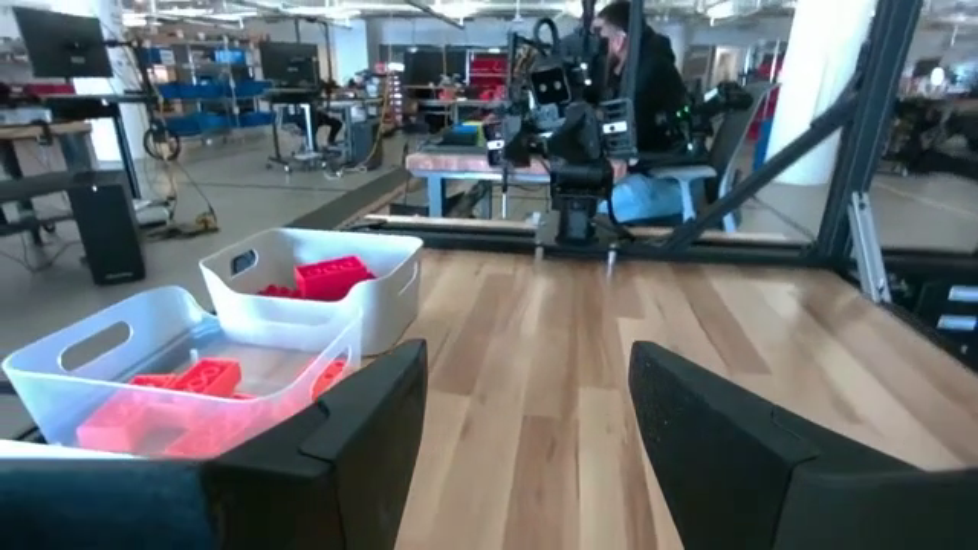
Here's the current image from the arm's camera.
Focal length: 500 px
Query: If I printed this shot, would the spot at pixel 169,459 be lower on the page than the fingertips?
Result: yes
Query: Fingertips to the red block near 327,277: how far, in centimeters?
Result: 42
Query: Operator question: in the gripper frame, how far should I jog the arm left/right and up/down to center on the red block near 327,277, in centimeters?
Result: 17 left and 11 down
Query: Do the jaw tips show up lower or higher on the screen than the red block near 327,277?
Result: lower
